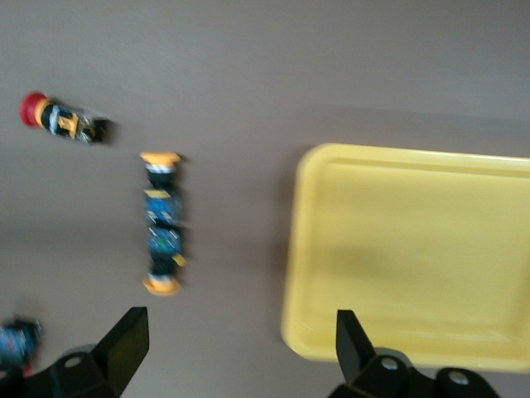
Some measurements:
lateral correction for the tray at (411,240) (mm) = right by 185
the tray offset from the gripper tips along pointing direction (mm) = 216
